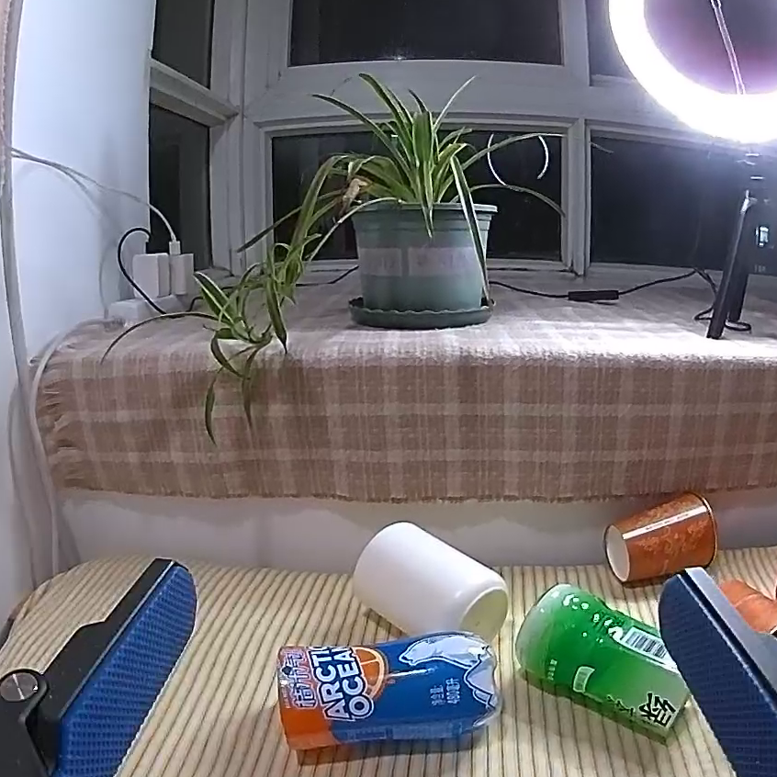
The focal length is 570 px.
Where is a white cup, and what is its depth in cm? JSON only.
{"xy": [429, 588], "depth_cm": 36.1}
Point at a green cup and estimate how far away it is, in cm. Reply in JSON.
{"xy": [598, 659], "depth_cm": 30.4}
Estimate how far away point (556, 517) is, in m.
0.48
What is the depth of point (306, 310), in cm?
62.1
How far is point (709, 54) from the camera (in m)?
0.45
